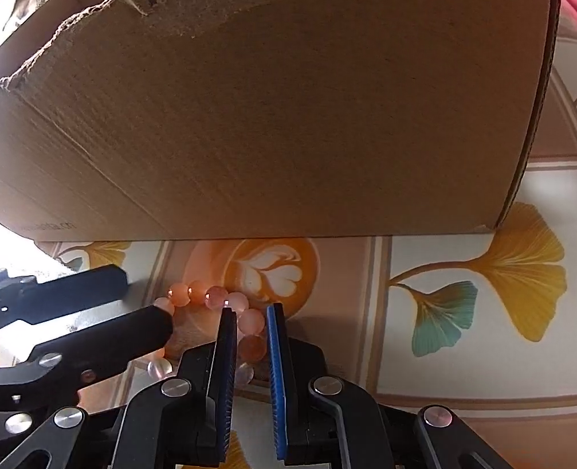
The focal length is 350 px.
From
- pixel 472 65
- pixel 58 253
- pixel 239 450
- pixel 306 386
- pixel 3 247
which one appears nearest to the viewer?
pixel 472 65

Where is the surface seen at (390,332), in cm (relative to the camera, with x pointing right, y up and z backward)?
(3.4, -3.2, -11.1)

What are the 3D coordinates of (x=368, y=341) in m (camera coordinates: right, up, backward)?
(0.027, -0.035, -0.112)

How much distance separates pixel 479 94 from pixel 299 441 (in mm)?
83

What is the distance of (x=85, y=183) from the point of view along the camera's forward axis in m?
0.120

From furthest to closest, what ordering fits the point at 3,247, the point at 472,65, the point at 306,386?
the point at 3,247 > the point at 306,386 > the point at 472,65

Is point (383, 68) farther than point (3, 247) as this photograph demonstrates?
No

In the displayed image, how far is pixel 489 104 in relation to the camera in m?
0.066

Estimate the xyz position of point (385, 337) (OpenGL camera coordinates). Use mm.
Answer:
(33, -34, -111)

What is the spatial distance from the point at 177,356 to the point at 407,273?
9.3cm

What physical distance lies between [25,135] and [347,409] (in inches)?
5.01

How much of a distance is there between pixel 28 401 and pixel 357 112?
0.115 meters

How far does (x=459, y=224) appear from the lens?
0.370ft

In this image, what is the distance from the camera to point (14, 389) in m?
0.068

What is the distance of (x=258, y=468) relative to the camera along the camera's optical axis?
0.327ft

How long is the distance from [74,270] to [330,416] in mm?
169

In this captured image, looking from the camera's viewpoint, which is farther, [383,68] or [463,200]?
[463,200]

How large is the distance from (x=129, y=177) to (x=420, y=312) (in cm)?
11.0

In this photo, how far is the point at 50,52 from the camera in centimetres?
6.2

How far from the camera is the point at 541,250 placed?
0.103m

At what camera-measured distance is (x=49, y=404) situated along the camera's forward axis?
0.244 ft

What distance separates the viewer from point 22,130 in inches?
3.54

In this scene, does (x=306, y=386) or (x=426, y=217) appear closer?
(x=306, y=386)
